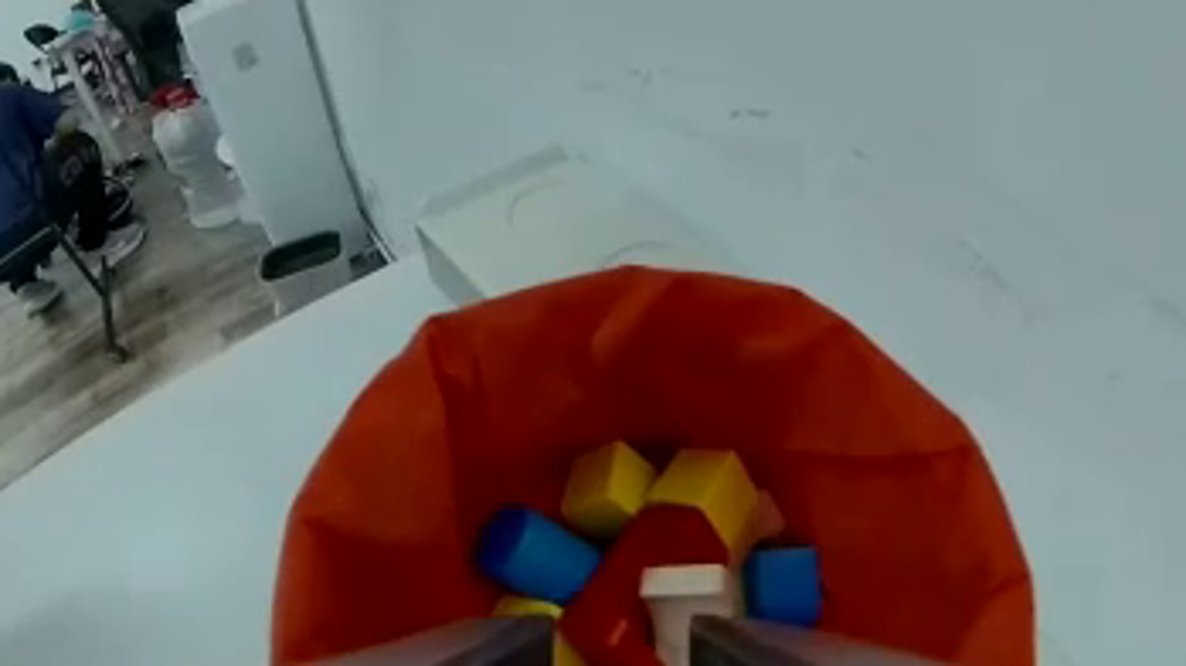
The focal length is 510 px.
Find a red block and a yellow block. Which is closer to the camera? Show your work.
Red block: pixel (606, 623), depth ≈ 16.0 cm
Yellow block: pixel (705, 480), depth ≈ 19.5 cm
Comparison: 16.0 < 19.5
Answer: red block
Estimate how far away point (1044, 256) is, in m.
0.170
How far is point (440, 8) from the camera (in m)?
0.461
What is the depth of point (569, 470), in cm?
21.6
